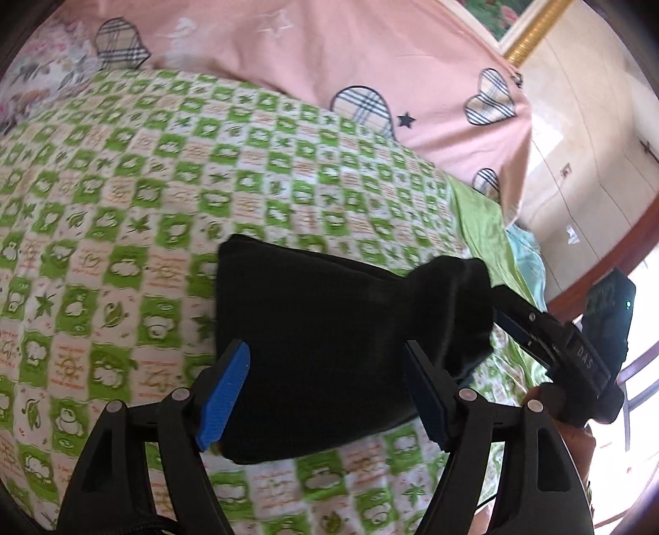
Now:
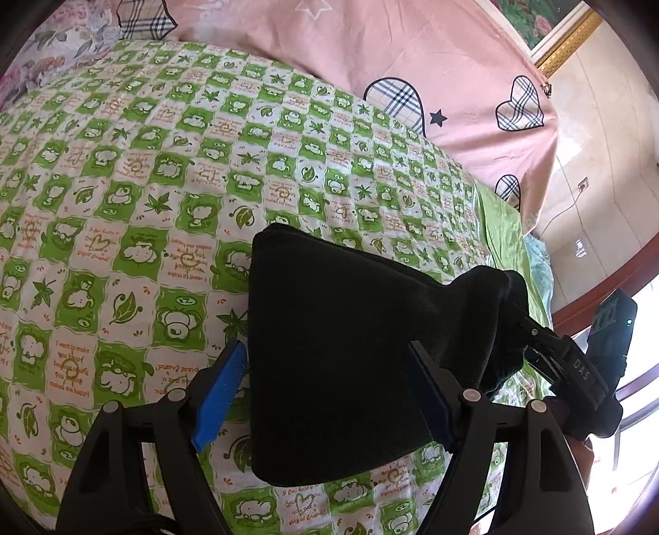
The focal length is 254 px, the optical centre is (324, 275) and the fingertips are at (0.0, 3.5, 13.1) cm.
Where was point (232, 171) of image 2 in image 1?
[203, 191]
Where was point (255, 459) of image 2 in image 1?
[226, 444]
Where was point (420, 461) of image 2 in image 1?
[393, 450]
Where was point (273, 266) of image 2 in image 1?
[233, 271]
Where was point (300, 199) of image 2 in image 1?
[266, 211]
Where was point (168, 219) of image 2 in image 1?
[148, 238]
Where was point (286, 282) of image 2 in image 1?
[244, 284]
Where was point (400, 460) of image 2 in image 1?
[372, 449]
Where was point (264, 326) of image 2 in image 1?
[230, 325]
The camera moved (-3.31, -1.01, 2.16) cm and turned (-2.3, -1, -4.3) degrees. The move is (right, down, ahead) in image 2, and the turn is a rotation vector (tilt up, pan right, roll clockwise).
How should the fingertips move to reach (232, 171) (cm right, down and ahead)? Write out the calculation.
Same point in image 1: (203, 191)
Lens distortion: too large to triangulate
Depth ~ 24.6 cm
Right of the camera ~ -10.0 cm
Down from the camera ~ -11.3 cm
Offset = (right, down, depth) - fingertips = (-10.0, -11.3, 24.6) - (0.0, 3.5, 13.1) = (-10.0, -14.8, 11.5) cm
Would closing now pinch that exact spot? no
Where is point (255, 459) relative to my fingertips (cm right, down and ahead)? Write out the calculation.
Same point in image 1: (226, 444)
Lens distortion: too large to triangulate
Depth ~ 11.2 cm
Right of the camera ~ -3.9 cm
Down from the camera ~ 10.5 cm
Offset = (right, down, depth) - fingertips = (-3.9, 10.5, 11.2) - (0.0, 3.5, 13.1) = (-3.9, 7.0, -1.9) cm
Would closing now pinch that exact spot? no
